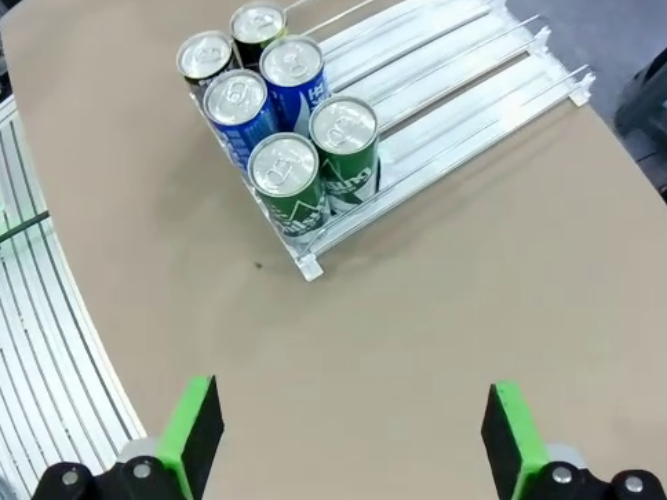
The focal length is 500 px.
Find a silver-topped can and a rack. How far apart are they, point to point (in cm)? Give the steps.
Silver-topped can: at (284, 161), depth ~ 35.7 cm
Rack: at (449, 44), depth ~ 53.1 cm
Gap in the image plane ~ 24.2 cm
Depth gap = 53.1 - 35.7 = 17.4 cm
Straight-line distance = sqrt(gap in the image plane**2 + depth gap**2) = sqrt(24.2**2 + 17.4**2) = 29.8 cm
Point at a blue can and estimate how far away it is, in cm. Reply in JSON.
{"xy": [291, 65], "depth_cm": 37.8}
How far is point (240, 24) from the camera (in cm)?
41.4
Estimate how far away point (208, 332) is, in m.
0.470
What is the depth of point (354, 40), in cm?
54.0
